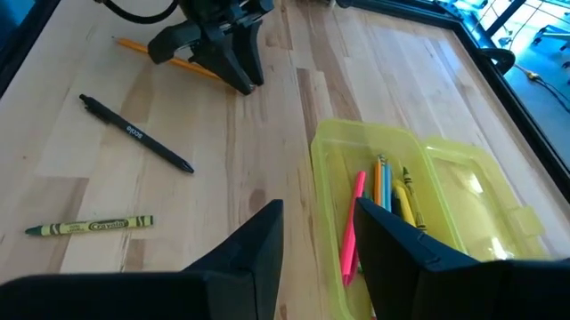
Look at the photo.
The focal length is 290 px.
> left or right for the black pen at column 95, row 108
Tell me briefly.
Left.
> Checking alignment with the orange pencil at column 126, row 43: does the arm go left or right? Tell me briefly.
Left, judging by the image.
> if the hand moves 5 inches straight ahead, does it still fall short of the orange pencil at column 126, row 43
Yes
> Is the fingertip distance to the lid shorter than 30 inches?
Yes
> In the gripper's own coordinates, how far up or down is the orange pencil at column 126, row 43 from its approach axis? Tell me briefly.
It's 2.7 inches up.
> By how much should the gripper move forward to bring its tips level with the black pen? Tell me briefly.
It's 7.9 inches.
